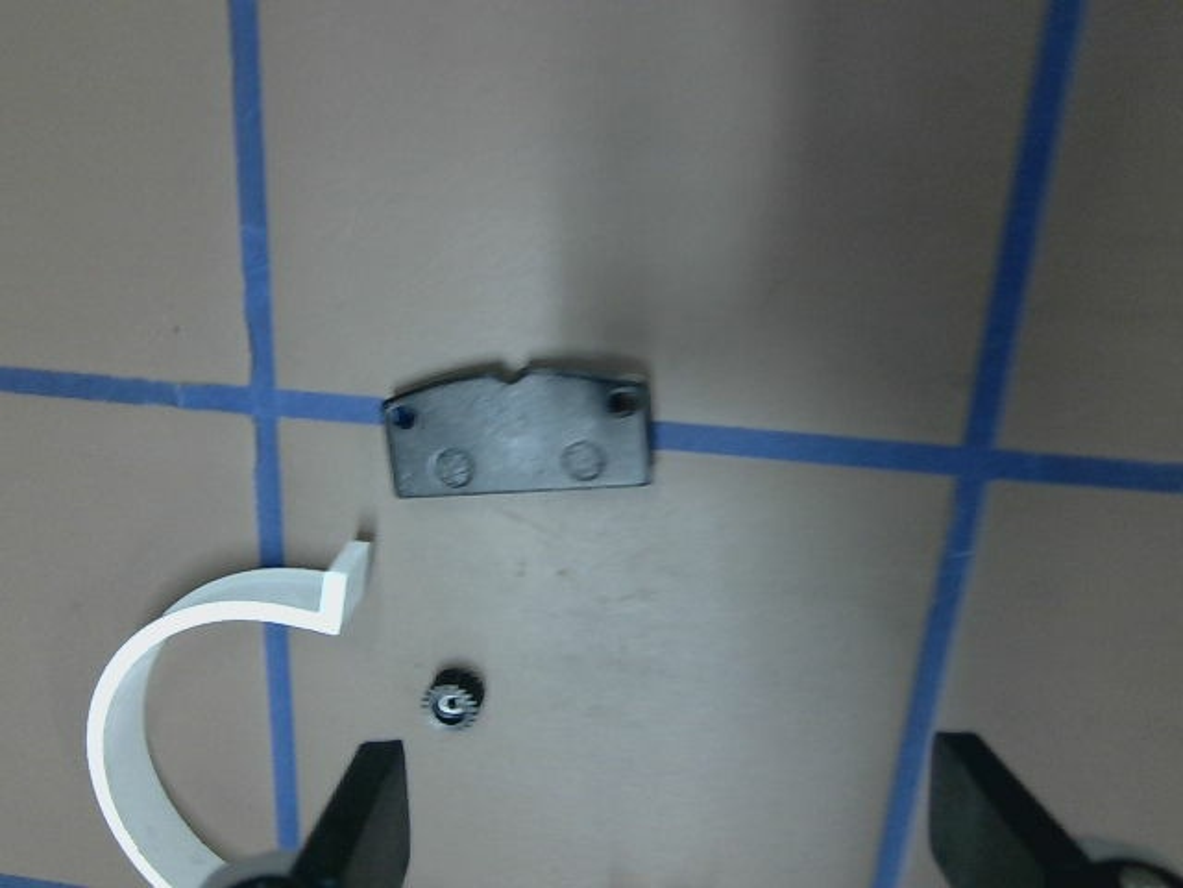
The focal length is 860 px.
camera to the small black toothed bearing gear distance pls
321 millimetres
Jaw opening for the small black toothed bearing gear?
20 millimetres
